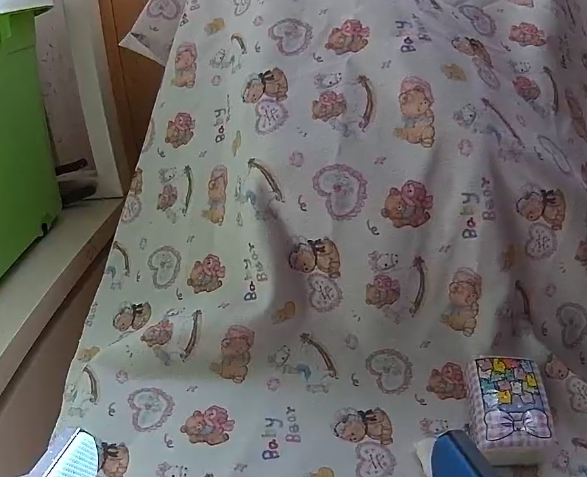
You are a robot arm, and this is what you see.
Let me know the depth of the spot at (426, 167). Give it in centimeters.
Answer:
25.2 centimeters
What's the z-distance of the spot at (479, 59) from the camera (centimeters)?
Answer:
26.8 centimeters
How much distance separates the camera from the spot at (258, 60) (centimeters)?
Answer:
29.3 centimeters
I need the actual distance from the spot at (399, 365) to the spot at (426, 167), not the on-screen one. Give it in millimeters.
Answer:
137 millimeters
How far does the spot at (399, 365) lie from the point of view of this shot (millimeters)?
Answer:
278 millimeters
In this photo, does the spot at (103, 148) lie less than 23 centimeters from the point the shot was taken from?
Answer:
no
